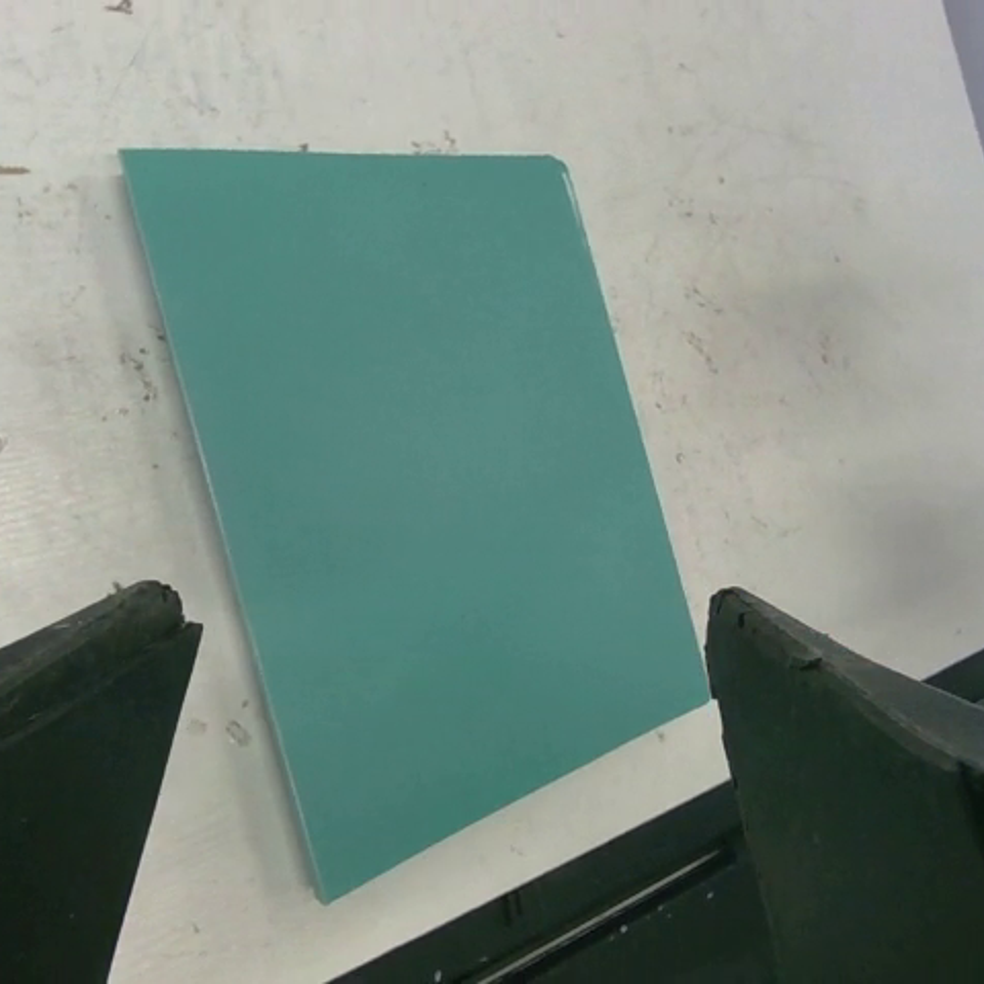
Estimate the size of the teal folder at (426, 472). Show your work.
True size ≈ 31.0 cm
Edges: (340, 156), (515, 799)
Size in pixels = √((515 − 340)² + (799 − 156)²) = 666 px
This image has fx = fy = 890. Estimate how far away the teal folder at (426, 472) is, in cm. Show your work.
Depth = focal length × true size ÷ size in pixels = 890 × 31.0 ÷ 666 = 41.4 cm
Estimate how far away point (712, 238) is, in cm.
53.3
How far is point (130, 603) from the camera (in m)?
0.129
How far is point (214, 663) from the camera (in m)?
0.355
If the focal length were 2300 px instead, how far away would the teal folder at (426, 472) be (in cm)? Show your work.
Depth = focal length × true size ÷ size in pixels = 2300 × 31.0 ÷ 666 = 107.1 cm
